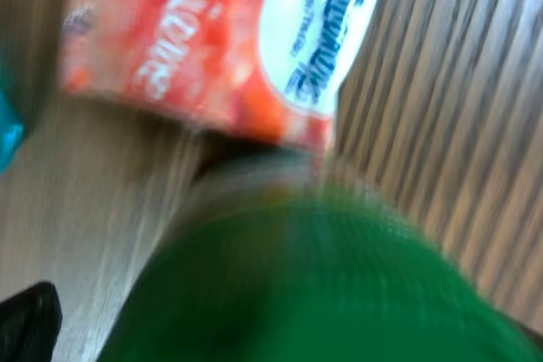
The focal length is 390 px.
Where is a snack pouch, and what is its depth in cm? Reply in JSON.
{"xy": [213, 33], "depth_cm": 9.0}
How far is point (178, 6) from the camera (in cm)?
8.9
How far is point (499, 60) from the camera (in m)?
0.113
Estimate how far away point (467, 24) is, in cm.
11.2
